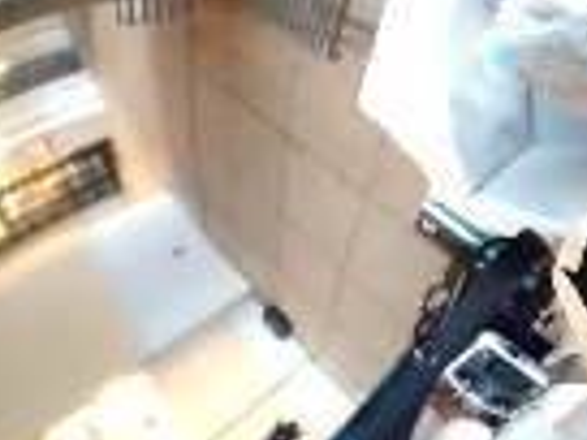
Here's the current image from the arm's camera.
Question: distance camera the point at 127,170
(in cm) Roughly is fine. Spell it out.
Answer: four hundred eighty-nine centimetres

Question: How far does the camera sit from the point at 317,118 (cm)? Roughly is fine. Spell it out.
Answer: one hundred sixty-two centimetres

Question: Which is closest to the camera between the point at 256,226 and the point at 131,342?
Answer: the point at 256,226

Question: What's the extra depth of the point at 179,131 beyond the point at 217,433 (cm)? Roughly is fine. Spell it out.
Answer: sixty-one centimetres

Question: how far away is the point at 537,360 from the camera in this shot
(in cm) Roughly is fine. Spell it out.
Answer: forty-one centimetres

